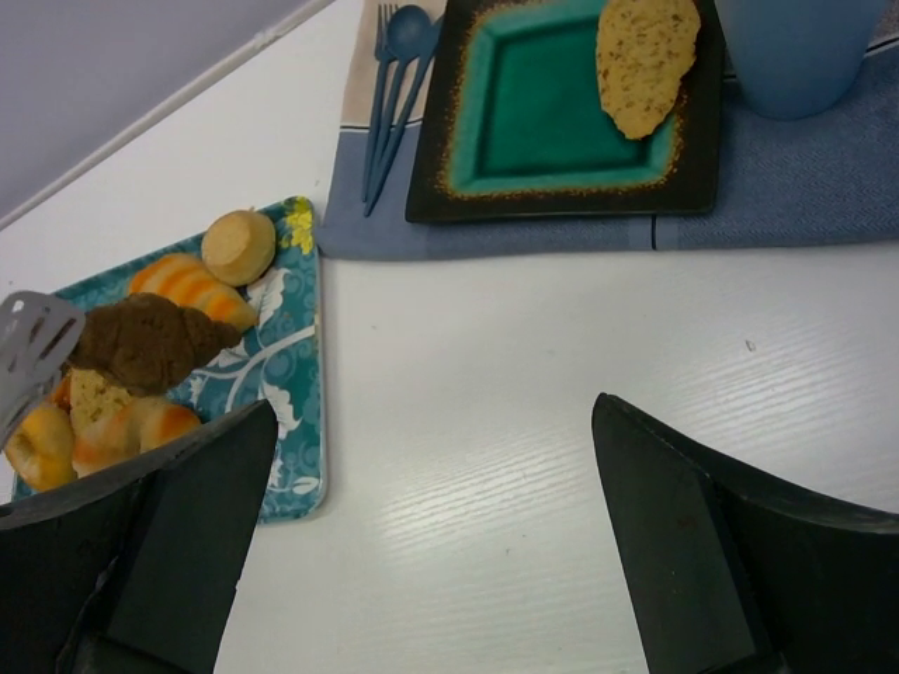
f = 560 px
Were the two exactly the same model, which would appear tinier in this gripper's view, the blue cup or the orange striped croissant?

the orange striped croissant

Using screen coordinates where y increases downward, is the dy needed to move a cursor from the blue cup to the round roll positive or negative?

positive

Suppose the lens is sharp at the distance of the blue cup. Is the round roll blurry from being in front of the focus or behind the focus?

behind the focus

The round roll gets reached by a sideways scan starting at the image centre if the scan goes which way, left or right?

left

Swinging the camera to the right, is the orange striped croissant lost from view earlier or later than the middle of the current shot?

earlier

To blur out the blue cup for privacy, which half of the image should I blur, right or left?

right

